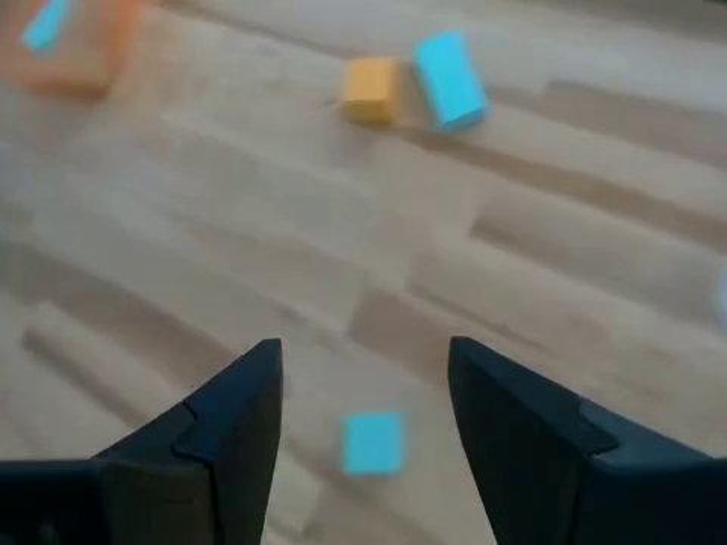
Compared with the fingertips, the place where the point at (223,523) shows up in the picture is lower.
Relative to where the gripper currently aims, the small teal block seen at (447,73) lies 6.9 cm to the right and 6.7 cm up.
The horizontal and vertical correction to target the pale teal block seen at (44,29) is 23.1 cm to the left and 10.2 cm up.
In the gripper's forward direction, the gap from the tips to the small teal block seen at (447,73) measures 24.7 cm.
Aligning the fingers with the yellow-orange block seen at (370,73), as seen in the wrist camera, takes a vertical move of 6.7 cm up.
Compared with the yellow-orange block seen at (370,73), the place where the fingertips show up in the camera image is lower.
